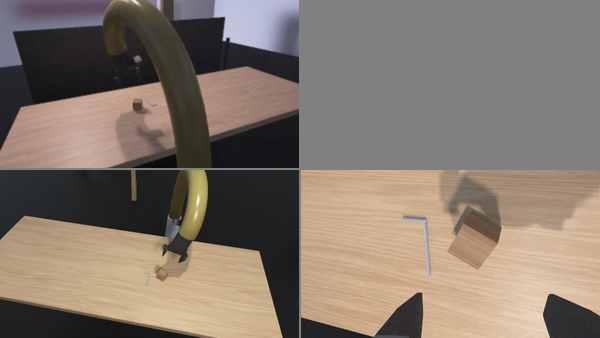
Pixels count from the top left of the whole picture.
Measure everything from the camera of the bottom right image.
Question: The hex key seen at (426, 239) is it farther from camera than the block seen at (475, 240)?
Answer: yes

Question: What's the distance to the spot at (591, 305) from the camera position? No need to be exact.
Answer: It's about 27 cm away.

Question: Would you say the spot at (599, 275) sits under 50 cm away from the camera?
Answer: yes

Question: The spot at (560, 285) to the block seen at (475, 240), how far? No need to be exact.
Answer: Approximately 12 cm.

